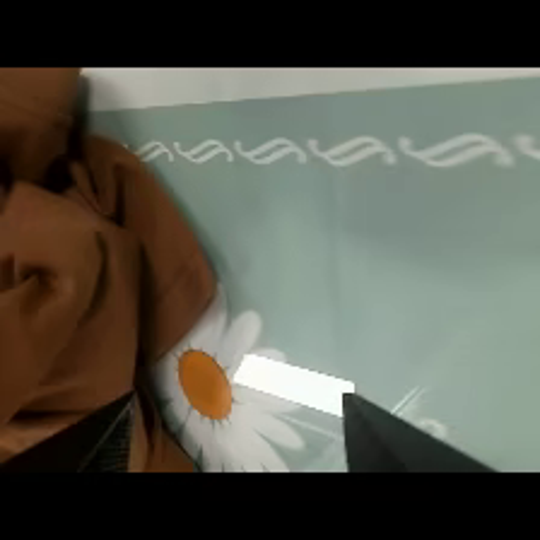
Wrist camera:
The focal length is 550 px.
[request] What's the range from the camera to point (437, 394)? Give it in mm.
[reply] 209 millimetres
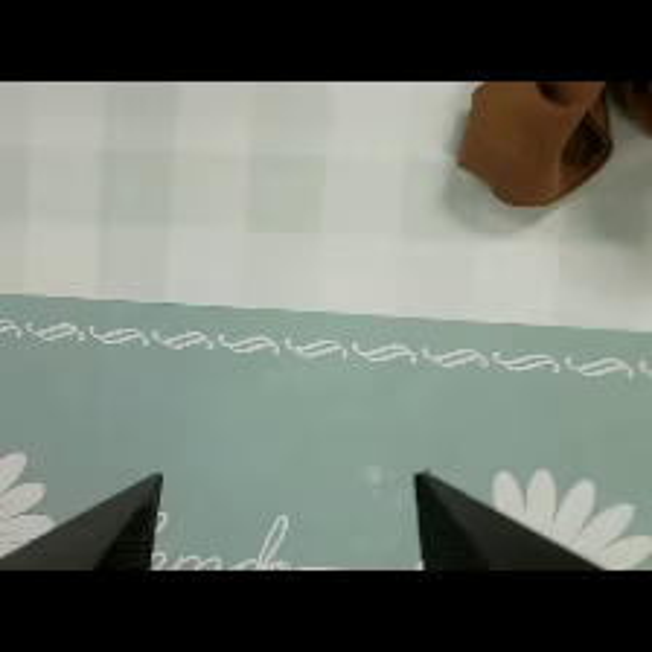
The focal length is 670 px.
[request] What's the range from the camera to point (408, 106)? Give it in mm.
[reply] 330 millimetres
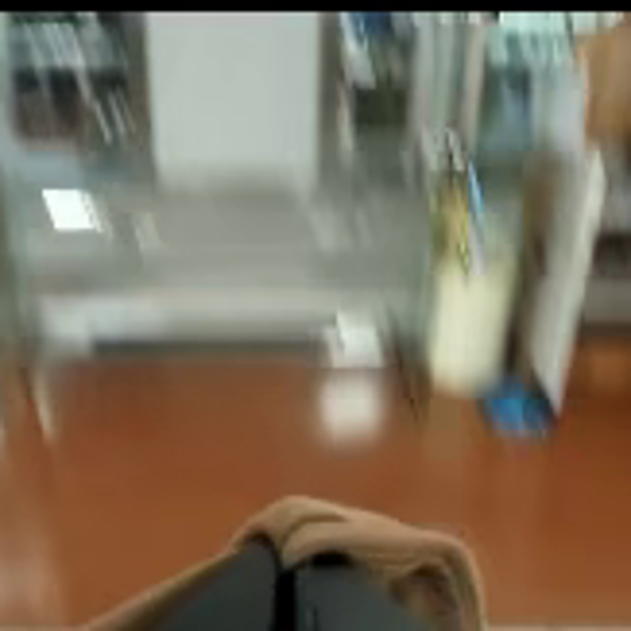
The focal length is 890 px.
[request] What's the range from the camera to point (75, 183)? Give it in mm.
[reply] 2712 millimetres
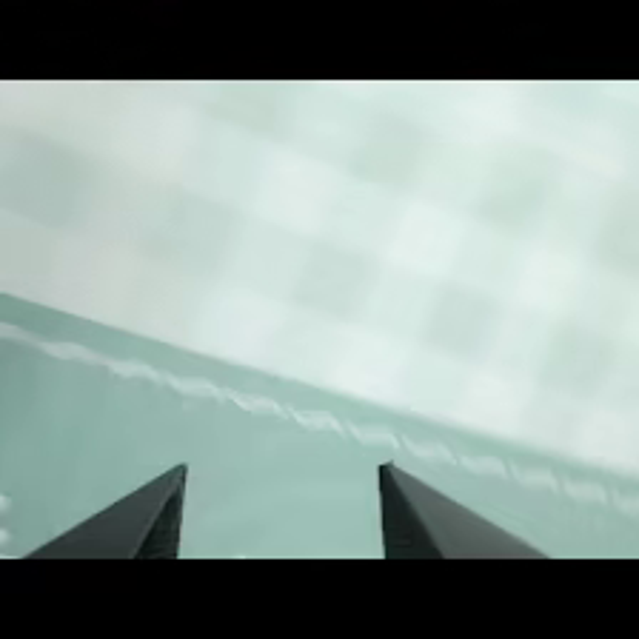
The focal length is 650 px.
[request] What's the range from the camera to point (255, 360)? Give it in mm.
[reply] 353 millimetres
